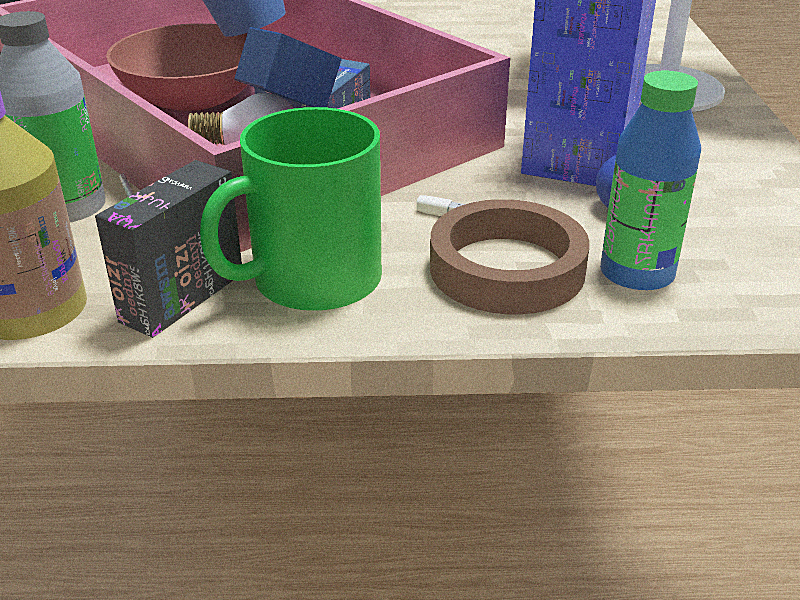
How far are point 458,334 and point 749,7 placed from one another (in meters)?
3.369

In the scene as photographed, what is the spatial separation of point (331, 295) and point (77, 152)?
0.216 meters

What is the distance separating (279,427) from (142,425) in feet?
0.775

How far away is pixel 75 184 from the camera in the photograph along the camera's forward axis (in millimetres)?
641

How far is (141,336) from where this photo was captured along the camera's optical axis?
0.544 metres

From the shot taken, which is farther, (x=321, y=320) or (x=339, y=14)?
(x=339, y=14)

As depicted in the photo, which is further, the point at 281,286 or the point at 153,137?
the point at 153,137

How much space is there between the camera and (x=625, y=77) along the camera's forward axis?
2.108ft

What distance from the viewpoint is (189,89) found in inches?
29.85

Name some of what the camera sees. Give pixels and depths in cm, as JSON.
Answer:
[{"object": "block", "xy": [287, 67], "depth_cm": 66.5}, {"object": "plug", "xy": [435, 205], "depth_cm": 65.3}]

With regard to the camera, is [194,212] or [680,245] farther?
[680,245]

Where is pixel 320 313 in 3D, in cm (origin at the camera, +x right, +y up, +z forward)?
(-4.8, -0.8, 56.3)

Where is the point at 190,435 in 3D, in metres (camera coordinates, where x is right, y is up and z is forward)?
(-0.356, -0.230, 1.573)

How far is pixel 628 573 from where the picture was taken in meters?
1.337

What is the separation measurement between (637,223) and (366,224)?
6.43 inches

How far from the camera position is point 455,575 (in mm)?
1335

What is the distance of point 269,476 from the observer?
1.495 meters

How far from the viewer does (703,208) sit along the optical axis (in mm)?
668
